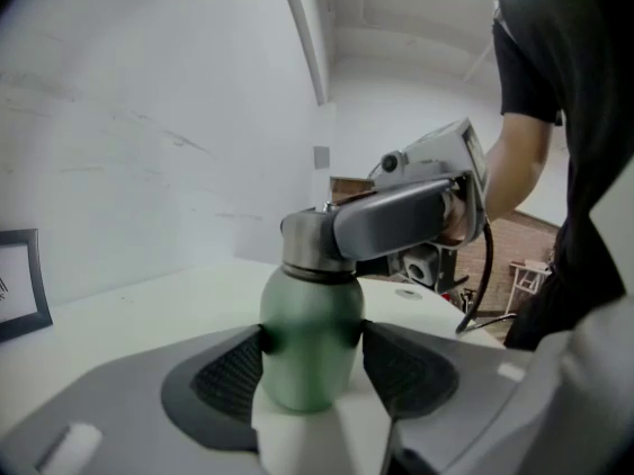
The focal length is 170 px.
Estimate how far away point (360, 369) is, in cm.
14.1
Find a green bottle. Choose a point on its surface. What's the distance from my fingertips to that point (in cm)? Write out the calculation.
Where the fingertips would meet: at (319, 323), depth ≈ 11.0 cm
Green bottle: at (311, 303), depth ≈ 7.5 cm
Ahead = object depth - fingertip depth = 7.5 - 11.0 = -3.5 cm
Right of the fingertips ≈ -0.6 cm
Down from the fingertips ≈ -2.7 cm
Distance = √(ahead² + right² + down²) = √((-3.5)² + (-0.6)² + (-2.7)²) = 4.5 cm
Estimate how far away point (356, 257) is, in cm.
7.2
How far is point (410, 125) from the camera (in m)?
1.34
